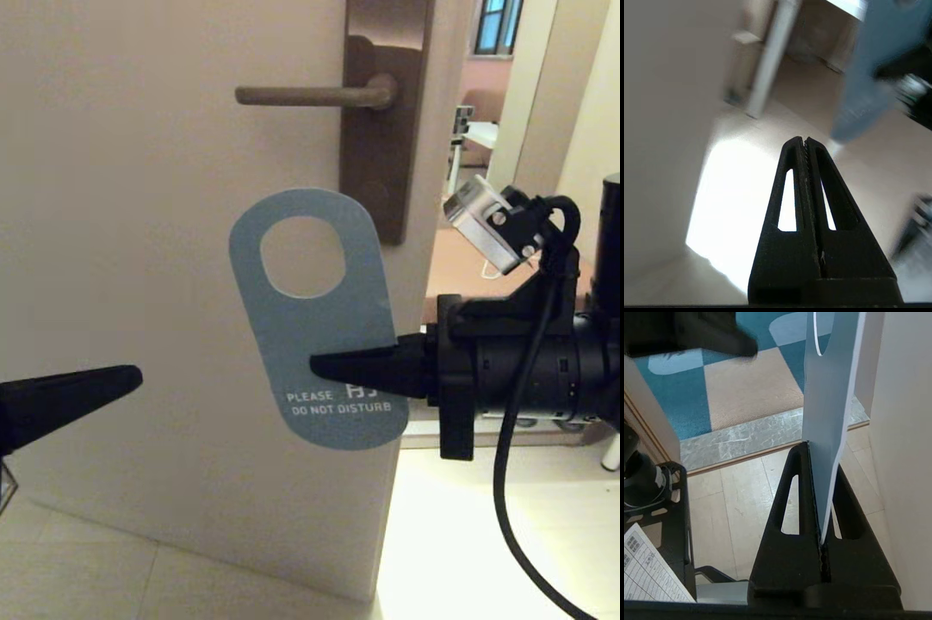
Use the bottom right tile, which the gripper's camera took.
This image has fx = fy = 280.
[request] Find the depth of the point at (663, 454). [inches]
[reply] Somewhere near 43.7 in.
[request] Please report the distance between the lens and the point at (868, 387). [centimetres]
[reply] It's roughly 119.7 cm from the lens.
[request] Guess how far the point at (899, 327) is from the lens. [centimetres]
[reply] 72.7 cm.
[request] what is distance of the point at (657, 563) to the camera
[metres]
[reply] It's roughly 0.307 m from the lens.
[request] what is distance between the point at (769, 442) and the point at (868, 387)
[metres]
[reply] Close to 0.502 m.
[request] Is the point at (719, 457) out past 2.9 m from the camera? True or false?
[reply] false
